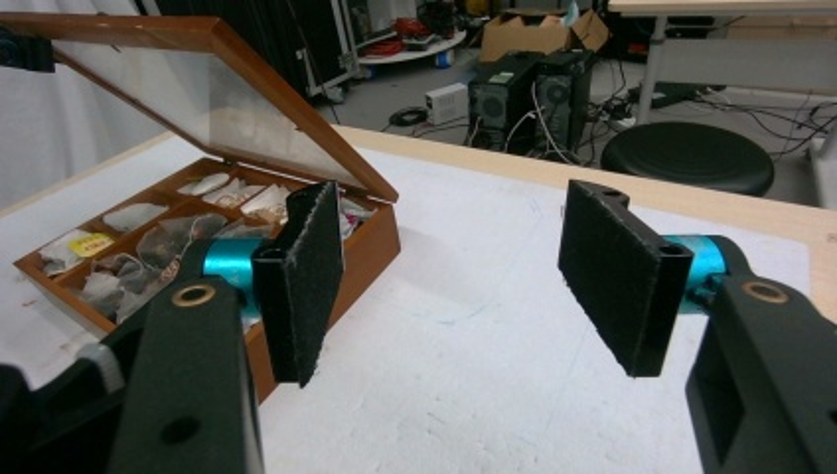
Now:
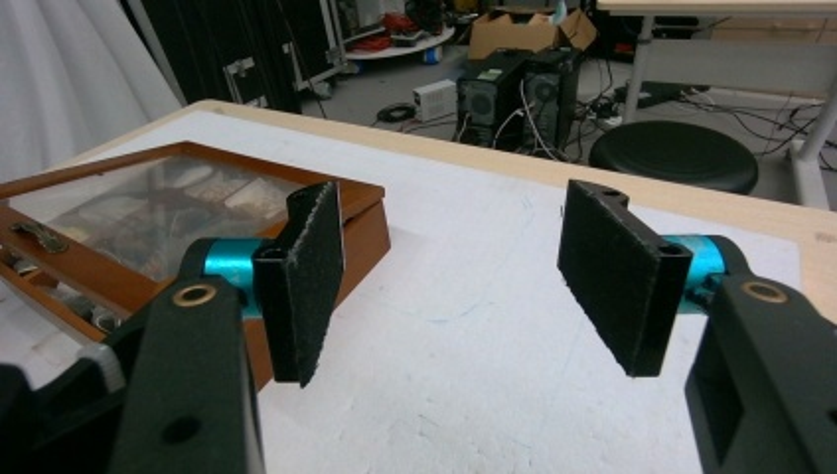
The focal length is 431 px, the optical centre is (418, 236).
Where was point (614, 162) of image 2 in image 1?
[626, 164]
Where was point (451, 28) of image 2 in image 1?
[462, 32]
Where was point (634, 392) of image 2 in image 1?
[639, 391]
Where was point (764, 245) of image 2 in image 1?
[773, 247]
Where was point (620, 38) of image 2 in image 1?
[634, 38]
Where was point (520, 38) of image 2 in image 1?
[531, 40]
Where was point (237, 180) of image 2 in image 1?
[253, 186]
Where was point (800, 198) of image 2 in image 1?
[819, 199]
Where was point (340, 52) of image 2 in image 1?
[353, 57]
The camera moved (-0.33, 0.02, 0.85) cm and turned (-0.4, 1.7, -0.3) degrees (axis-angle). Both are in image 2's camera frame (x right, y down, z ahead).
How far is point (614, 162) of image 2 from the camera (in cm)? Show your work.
Same point in image 1: (626, 164)
Lens distortion: small
Corrected for the turn = (626, 164) rotated by (0.4, -1.7, 0.3) degrees = (611, 163)
Disparity in x = 611 − 614 = -3 px, too small to triangulate
Depth ≈ 88.3 cm
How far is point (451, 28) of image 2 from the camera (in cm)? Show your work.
Same point in image 1: (462, 32)
Lens distortion: small
Corrected for the turn = (462, 32) rotated by (0.4, -1.7, 0.3) degrees = (450, 29)
Disparity in x = 450 − 451 = -1 px, too small to triangulate
Depth ≈ 297.8 cm
